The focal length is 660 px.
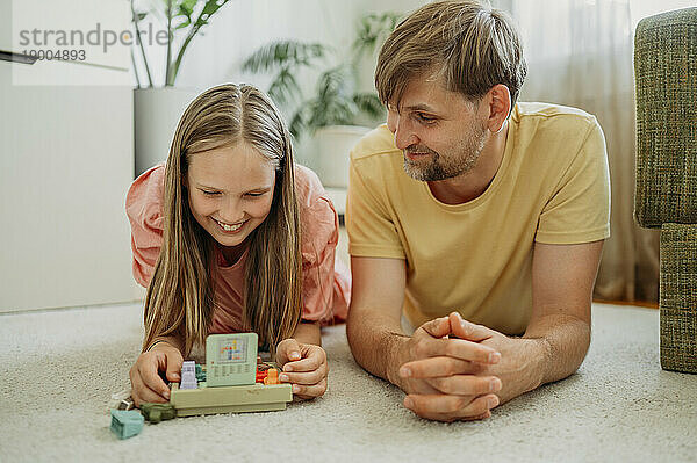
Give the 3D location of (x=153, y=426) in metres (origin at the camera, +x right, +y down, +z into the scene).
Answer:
(-0.23, 0.23, 0.80)

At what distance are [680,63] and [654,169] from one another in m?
0.17

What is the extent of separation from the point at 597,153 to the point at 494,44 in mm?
254

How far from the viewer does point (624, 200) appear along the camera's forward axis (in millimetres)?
2021

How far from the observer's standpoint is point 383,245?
45.5 inches

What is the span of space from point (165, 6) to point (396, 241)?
1.44 m

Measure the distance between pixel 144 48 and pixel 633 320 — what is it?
5.82ft

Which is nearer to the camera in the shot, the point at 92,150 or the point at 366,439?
the point at 366,439

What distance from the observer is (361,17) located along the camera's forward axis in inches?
115

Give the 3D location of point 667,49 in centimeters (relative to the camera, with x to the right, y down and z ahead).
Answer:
(50, -29, 104)

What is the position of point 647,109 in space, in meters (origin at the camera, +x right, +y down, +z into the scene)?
(0.48, -0.19, 1.06)

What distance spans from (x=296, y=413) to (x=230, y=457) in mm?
170

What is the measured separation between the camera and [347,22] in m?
2.96

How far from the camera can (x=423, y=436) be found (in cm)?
77

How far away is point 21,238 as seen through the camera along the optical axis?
1746 millimetres

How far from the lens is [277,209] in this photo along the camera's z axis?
3.63ft

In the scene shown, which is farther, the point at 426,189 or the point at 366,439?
the point at 426,189

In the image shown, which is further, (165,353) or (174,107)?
(174,107)

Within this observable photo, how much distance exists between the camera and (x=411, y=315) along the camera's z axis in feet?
4.49

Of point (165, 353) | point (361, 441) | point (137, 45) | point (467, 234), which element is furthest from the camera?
point (137, 45)

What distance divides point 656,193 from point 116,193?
1420 millimetres

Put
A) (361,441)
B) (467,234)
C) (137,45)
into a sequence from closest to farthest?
(361,441)
(467,234)
(137,45)

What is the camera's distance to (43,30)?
175 centimetres
